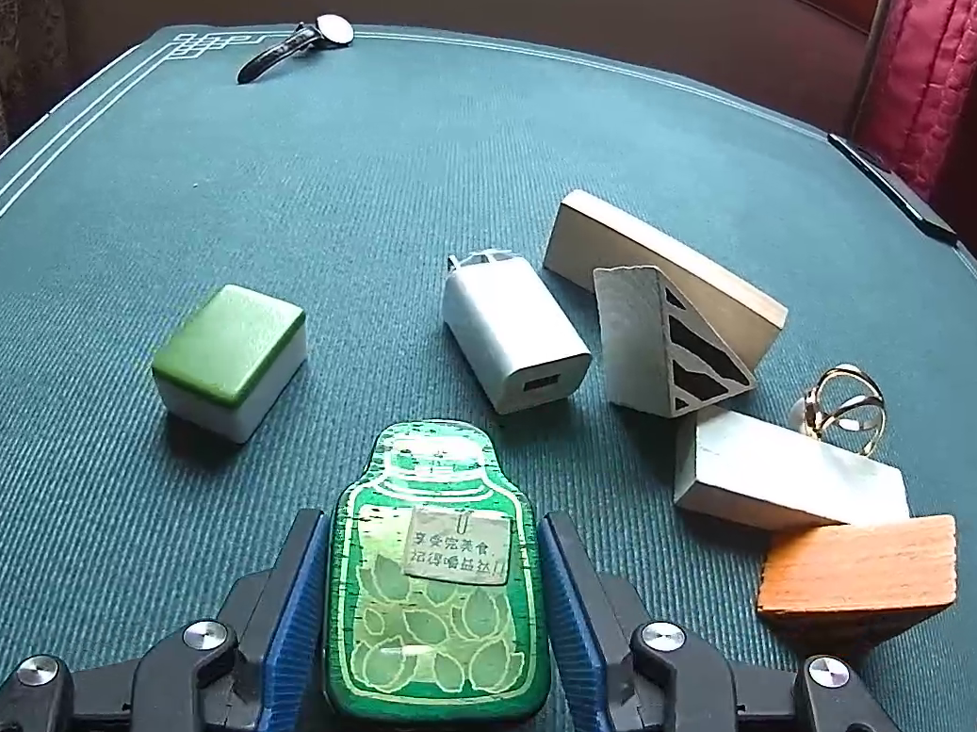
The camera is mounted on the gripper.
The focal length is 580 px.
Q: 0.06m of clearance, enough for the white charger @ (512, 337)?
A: Yes.
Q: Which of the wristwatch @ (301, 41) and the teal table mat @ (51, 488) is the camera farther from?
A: wristwatch
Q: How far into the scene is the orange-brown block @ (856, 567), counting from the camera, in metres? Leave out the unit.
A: 0.118
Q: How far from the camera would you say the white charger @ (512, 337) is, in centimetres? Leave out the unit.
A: 15.8
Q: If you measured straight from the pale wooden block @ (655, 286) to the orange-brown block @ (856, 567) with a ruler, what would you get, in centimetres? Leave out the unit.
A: 9.6
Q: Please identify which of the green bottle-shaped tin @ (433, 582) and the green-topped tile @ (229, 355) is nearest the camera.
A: green bottle-shaped tin
